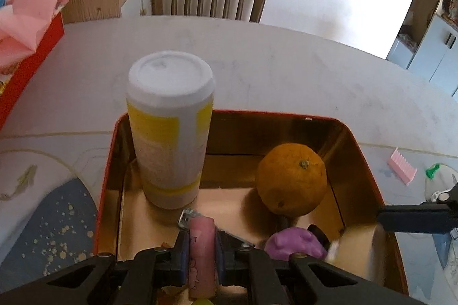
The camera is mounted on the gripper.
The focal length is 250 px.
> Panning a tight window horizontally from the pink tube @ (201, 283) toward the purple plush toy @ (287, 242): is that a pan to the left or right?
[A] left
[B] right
[B]
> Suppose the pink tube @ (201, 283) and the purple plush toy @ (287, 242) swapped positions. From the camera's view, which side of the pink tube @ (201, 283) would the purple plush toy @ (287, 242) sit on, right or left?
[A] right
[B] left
[B]
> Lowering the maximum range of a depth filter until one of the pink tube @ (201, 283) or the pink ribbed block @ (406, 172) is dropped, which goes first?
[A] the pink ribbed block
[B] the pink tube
[A]
